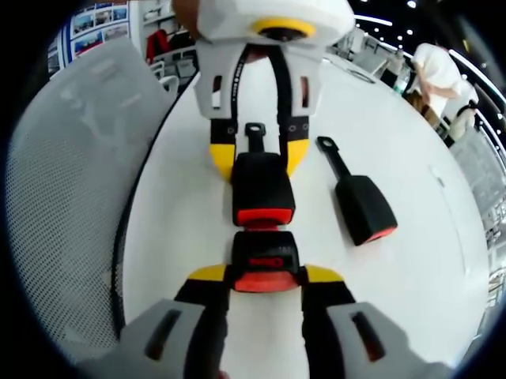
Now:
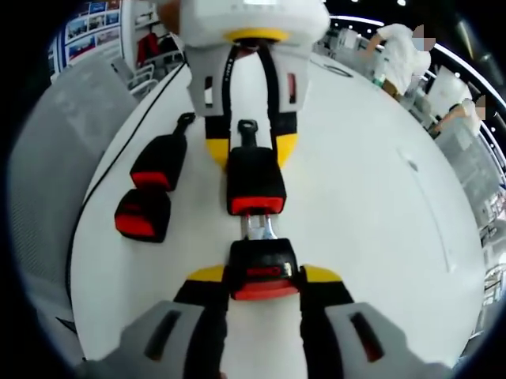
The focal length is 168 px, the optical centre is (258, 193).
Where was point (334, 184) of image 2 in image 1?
[400, 207]
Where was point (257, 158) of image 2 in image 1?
moved
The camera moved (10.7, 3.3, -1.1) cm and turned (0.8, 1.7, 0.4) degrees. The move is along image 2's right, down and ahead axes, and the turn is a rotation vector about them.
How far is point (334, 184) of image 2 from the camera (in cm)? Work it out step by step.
Same point in image 1: (400, 207)
Lens distortion: too large to triangulate
Depth ≈ 19.4 cm
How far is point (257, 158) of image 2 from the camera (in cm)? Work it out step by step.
Same point in image 1: it moved, so can't triangulate
Depth ≈ 16.3 cm
